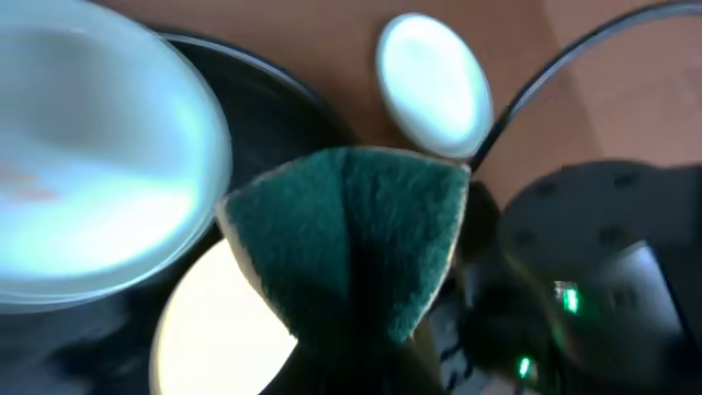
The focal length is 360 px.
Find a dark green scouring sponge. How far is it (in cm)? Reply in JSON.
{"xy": [342, 224], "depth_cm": 8.0}
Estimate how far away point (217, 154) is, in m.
0.268
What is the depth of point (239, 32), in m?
0.326
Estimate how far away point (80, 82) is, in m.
0.231
